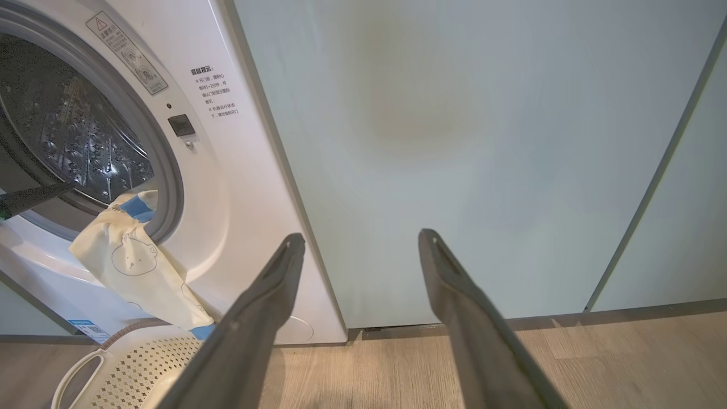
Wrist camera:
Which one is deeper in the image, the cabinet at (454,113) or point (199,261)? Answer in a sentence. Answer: Point (199,261) is further.
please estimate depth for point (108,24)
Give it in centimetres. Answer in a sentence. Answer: That's 23.8 cm.
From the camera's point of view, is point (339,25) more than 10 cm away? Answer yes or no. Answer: yes
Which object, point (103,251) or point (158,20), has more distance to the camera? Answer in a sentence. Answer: Point (103,251) is further.
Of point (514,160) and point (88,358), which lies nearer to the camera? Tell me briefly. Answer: Going with point (514,160).
